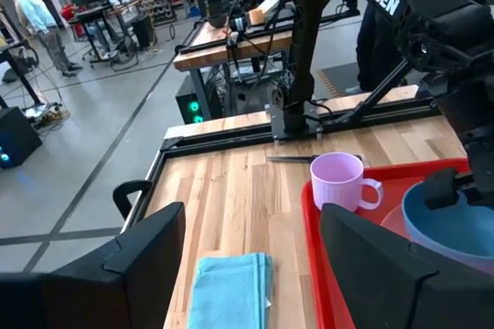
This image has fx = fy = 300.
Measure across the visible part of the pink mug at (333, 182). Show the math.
Physical size ~ 9.8 cm
Edge pixels: (312, 185), (371, 179)
Size in pixels = sqrt((371 - 312)**2 + (185 - 179)**2) = 59 px
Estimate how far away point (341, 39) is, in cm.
389.2
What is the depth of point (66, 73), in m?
5.366
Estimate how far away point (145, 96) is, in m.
3.915
